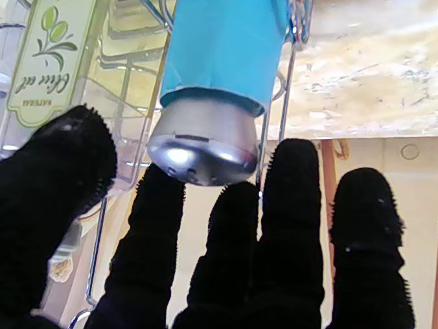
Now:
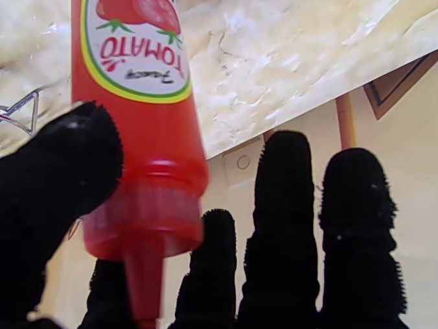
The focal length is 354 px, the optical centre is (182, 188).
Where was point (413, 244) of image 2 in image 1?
out of view
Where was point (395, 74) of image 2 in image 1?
out of view
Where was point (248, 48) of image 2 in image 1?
out of view
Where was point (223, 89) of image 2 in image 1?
out of view
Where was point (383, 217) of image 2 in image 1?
on the gripper
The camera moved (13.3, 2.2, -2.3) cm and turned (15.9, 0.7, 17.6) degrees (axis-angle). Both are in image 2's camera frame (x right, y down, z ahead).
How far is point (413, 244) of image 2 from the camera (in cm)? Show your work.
Same point in image 1: out of view, so can't triangulate
Depth ≈ 23.5 cm
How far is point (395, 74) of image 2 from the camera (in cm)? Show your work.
Same point in image 1: out of view, so can't triangulate
Depth ≈ 26.9 cm
